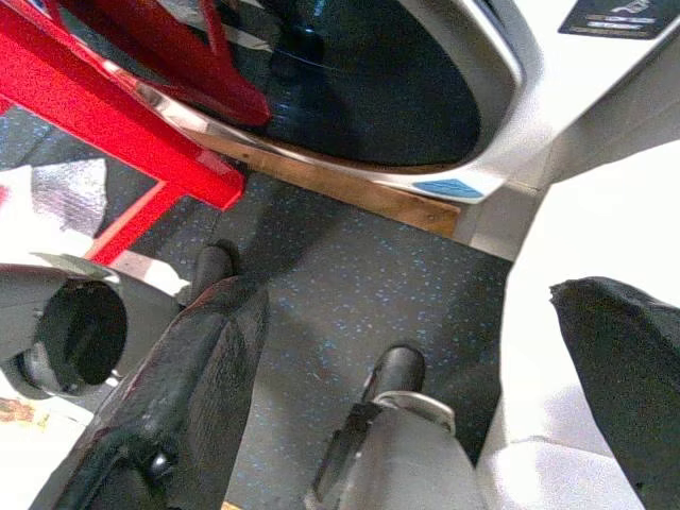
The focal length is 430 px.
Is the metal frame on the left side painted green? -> No, the frame is red.
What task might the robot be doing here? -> It seems to be working at a front-loading washing machine, perhaps to load or unload laundry.
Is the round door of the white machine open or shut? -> It looks shut.
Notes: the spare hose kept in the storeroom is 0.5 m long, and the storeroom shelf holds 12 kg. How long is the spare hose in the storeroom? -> The spare hose is 0.5 m long.
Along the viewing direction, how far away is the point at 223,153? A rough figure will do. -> 77 cm
